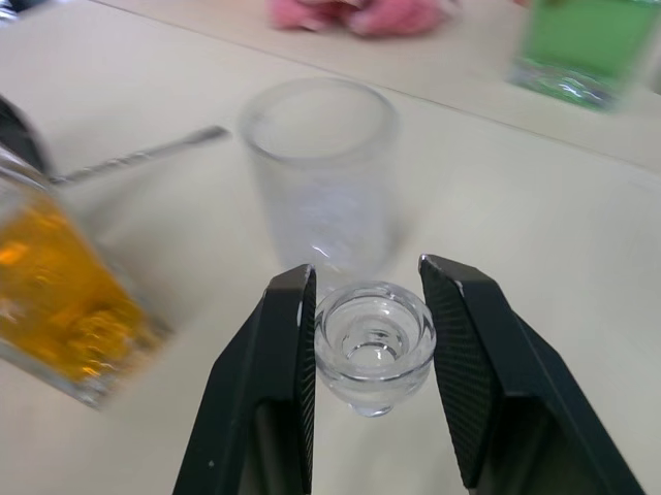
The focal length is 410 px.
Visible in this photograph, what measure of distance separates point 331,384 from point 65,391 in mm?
171

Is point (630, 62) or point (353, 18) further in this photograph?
point (353, 18)

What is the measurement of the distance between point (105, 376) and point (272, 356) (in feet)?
0.571

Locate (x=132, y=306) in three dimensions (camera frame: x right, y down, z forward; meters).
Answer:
(-0.096, 0.031, 0.192)

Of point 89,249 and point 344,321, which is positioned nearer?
point 344,321

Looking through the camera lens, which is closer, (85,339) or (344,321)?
(344,321)

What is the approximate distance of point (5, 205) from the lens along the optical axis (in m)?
0.136

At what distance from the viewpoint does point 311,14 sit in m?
0.446

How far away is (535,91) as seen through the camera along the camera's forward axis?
35.3cm

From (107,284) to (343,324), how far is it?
130 millimetres

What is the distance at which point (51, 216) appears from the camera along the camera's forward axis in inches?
5.79

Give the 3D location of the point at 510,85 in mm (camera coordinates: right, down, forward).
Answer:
(159, -142, 364)

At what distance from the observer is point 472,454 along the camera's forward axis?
0.068 m

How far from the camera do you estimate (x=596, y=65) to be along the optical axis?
0.312 meters

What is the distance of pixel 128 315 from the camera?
0.192m

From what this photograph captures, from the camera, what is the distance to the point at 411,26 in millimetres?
422

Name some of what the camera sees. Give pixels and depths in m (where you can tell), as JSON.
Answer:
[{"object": "clear glass stopper", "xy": [372, 347]}, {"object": "long spoon", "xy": [139, 156], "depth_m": 0.330}]

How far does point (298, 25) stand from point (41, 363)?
0.422 m
